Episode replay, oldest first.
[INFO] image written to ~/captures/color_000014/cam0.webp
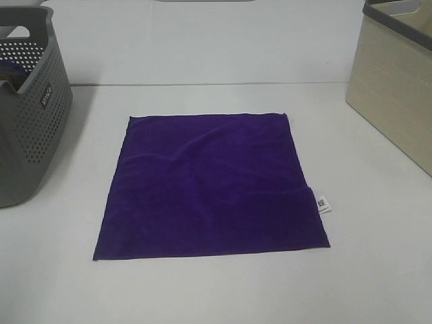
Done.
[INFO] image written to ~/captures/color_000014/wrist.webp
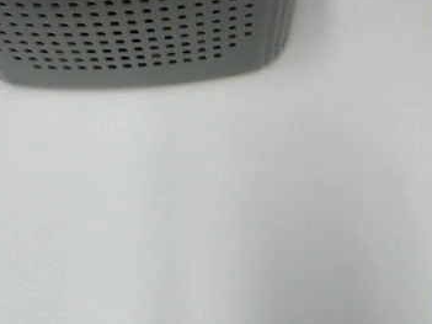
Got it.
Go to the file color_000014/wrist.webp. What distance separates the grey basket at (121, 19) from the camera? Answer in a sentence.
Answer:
The distance between the lens and the grey basket at (121, 19) is 37.6 cm.
